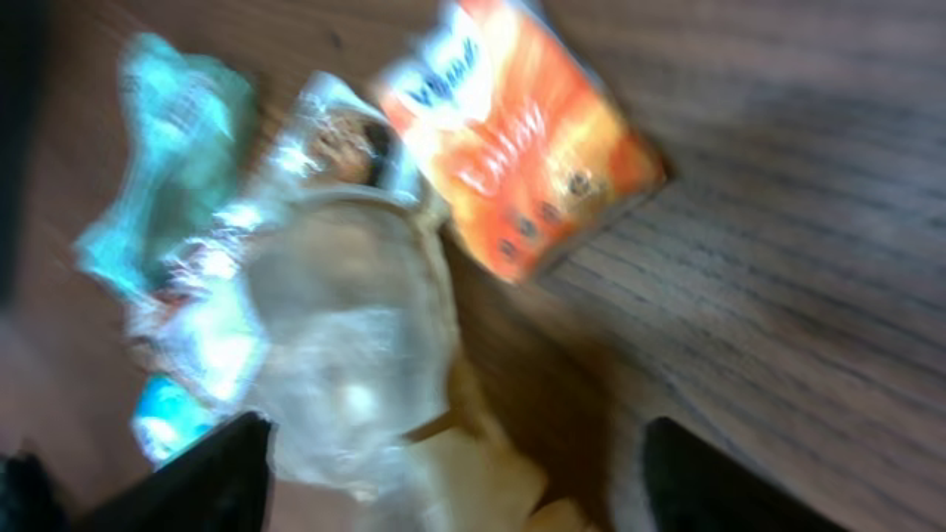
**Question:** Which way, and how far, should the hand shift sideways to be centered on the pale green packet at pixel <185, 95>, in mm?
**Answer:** left by 123 millimetres

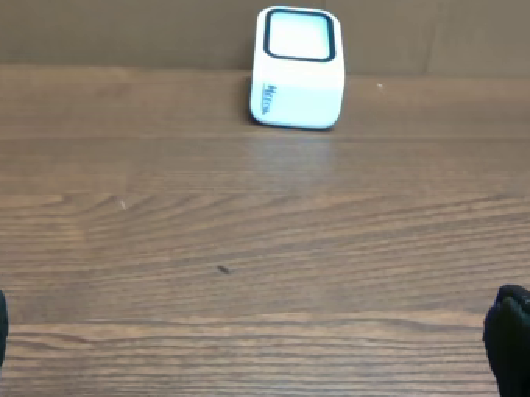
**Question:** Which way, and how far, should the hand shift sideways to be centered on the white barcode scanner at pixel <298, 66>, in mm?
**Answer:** right by 56 millimetres

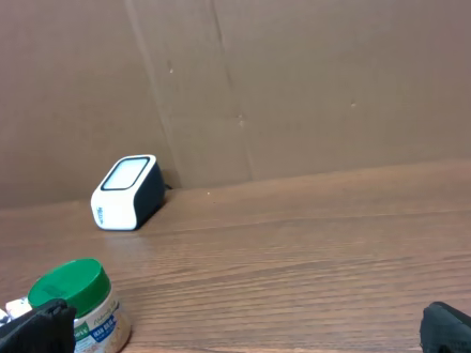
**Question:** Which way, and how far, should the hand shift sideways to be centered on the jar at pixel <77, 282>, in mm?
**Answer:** left by 163 millimetres

